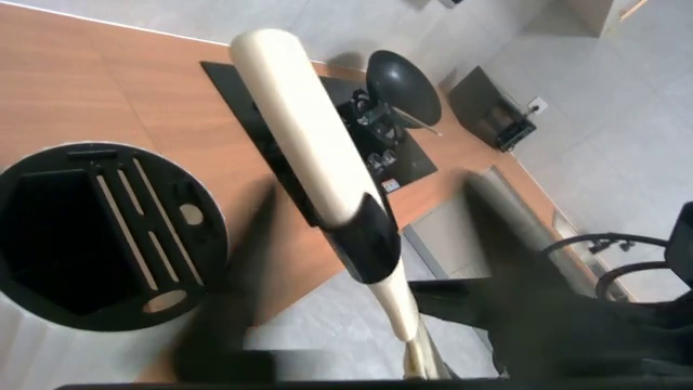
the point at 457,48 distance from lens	1.39 m
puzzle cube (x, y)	Not in frame
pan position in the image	403,80
